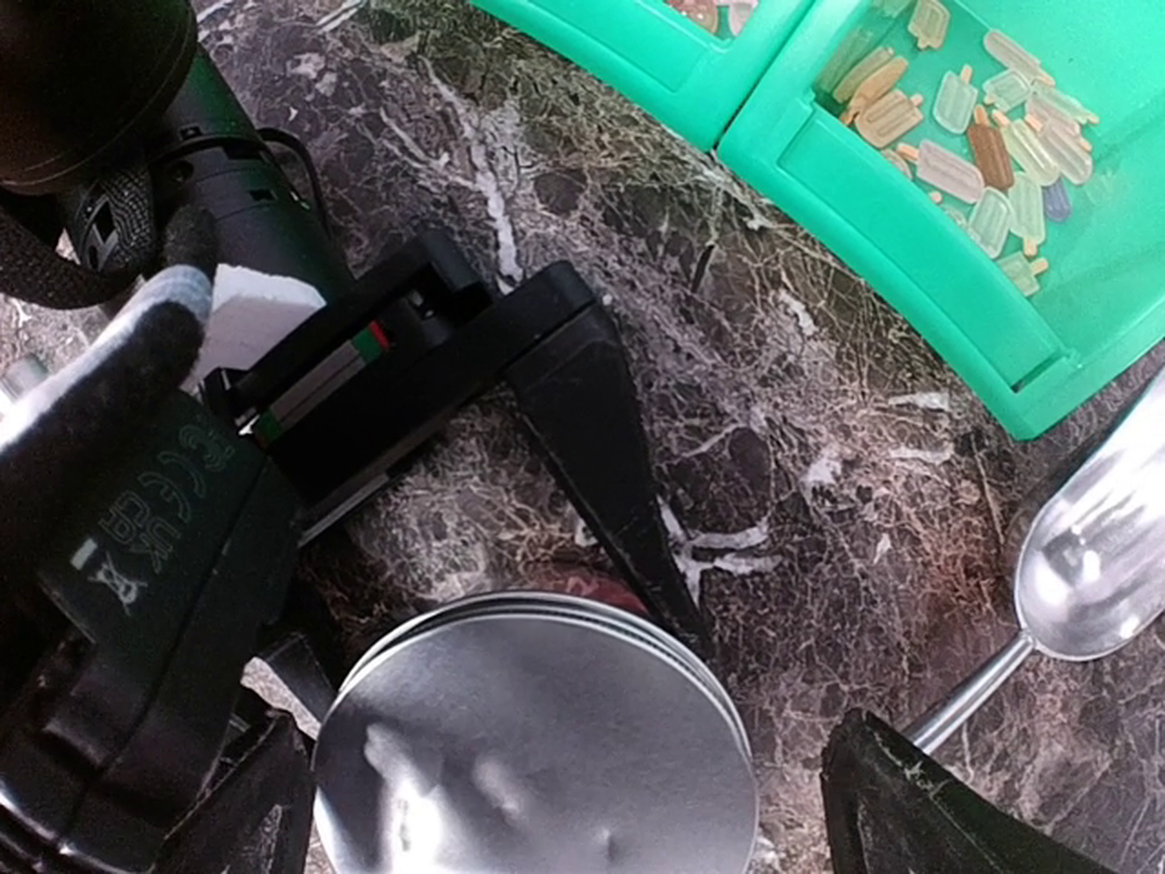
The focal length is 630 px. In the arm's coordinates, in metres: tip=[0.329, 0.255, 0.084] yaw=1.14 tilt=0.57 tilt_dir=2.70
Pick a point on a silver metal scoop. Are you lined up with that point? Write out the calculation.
Silver metal scoop: pixel (1089, 569)
Spot straight below the gripper: (567, 748)
Offset right in the image ≈ 0.164 m
Offset up in the image ≈ 0.016 m
Image right, in the arm's axes = (cos(yaw), sin(yaw)) = (cos(1.14), sin(1.14)) = (0.418, 0.909)
Image up, in the arm's axes = (-sin(yaw), cos(yaw)) = (-0.909, 0.418)
Move = offset right · image right + offset up · image up = 0.164 · (0.418, 0.909) + 0.016 · (-0.909, 0.418) = (0.054, 0.156) m
Goal = tip + move = (0.329, 0.255) + (0.054, 0.156) = (0.383, 0.411) m
Length of the move = √(0.054² + 0.156²) = 0.165 m
Lined up (within 0.02 m)? 0.165 ≥ 0.02, so no
